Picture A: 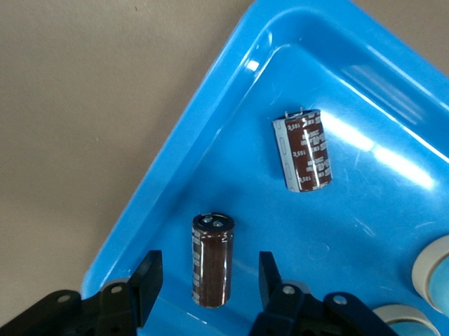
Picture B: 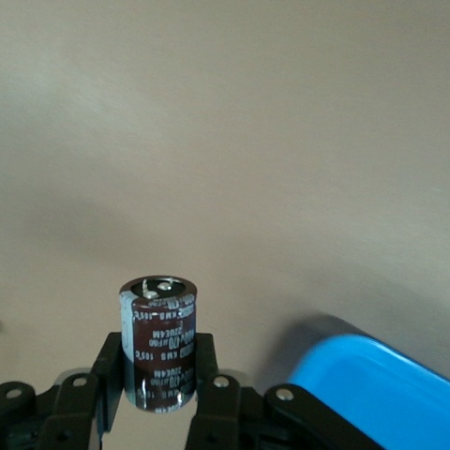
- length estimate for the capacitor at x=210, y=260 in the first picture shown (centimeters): 6
